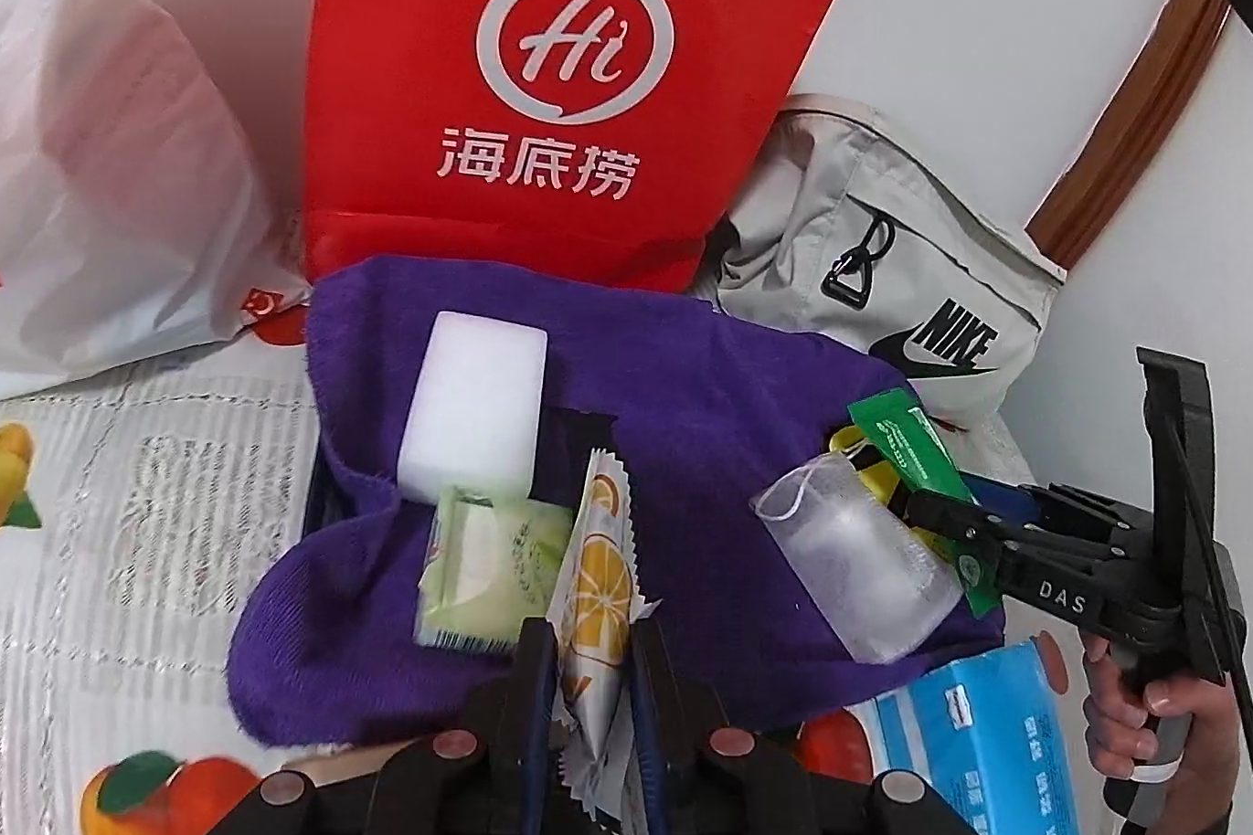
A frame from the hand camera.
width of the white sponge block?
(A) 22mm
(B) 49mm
B
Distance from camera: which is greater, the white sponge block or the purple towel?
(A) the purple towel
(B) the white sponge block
A
